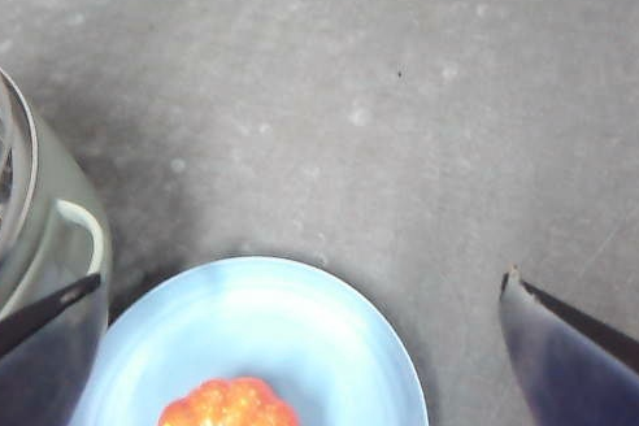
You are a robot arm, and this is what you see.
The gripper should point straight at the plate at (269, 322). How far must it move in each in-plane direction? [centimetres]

Left: 2.1 cm and down: 14.6 cm.

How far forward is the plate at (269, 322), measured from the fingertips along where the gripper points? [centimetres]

About 19.3 cm.

